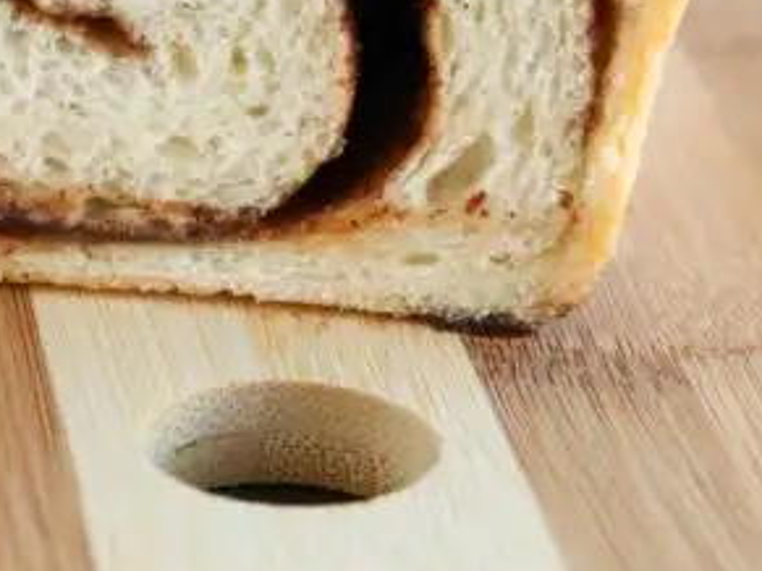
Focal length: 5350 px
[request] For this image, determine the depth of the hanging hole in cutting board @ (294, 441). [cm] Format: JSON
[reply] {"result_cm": 62.7}
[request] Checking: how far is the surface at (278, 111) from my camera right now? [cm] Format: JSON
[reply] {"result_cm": 64.2}
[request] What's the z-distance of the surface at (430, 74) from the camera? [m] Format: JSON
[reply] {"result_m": 0.636}
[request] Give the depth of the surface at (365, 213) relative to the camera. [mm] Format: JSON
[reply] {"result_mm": 640}
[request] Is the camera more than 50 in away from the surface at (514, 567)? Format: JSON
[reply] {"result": false}
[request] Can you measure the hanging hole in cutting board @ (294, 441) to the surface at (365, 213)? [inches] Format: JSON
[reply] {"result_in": 1.2}
